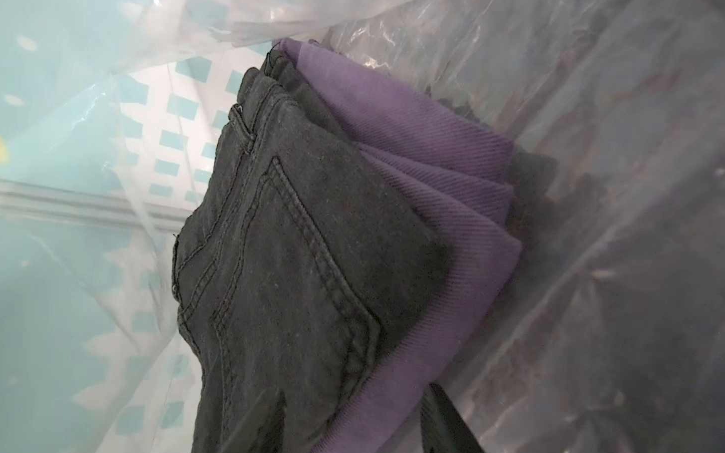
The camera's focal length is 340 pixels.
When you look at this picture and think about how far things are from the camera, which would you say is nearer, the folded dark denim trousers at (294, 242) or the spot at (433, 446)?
the spot at (433, 446)
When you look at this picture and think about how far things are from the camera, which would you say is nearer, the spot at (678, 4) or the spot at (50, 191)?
the spot at (678, 4)
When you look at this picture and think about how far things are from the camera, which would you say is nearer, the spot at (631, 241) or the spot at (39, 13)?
the spot at (631, 241)
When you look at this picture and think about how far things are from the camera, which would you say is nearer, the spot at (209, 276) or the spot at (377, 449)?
the spot at (377, 449)
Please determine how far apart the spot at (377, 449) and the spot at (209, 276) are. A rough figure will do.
about 0.16m
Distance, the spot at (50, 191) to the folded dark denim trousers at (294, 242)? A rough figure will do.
about 0.52m
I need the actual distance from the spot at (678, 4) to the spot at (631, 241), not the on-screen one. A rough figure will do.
about 0.06m
